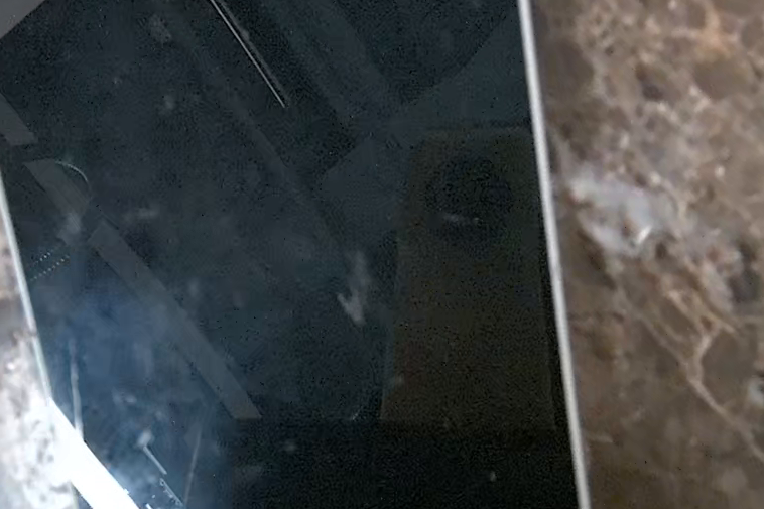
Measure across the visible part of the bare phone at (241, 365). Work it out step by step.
Actual size ≈ 7.0 cm
Opposite edges: (52, 396), (562, 313)
Size in the image = √((562 - 52)² + (396 - 313)²) = 517 px
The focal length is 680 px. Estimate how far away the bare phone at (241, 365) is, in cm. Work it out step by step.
Distance = focal length · actual size / size in the image = 680 · 7.0 / 517 = 9.2 cm
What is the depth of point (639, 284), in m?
0.096
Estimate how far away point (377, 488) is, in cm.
9.3
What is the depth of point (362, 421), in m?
0.092
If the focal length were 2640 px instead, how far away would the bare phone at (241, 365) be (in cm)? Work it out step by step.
Distance = focal length · actual size / size in the image = 2640 · 7.0 / 517 = 35.7 cm
